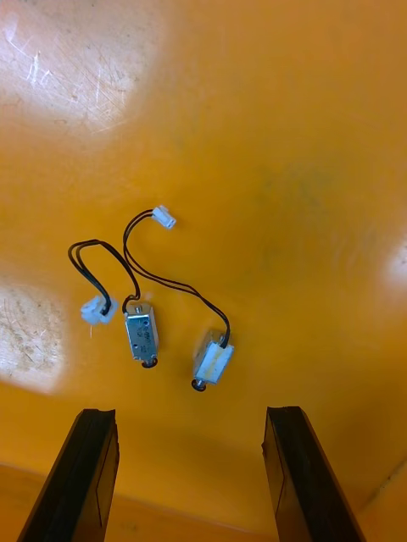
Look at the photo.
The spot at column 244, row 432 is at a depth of 6.6 in.
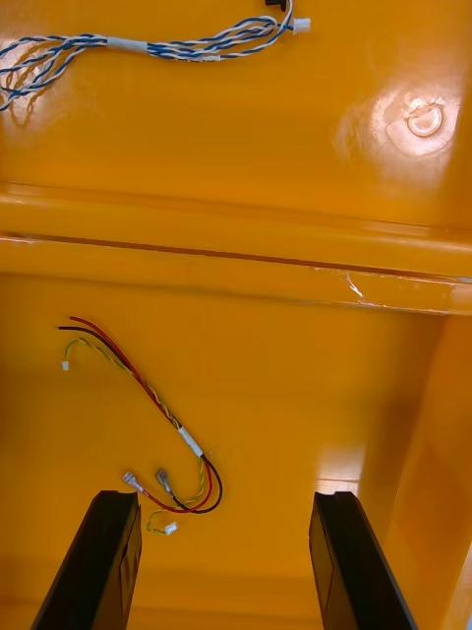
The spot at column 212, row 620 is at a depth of 11.7 in.
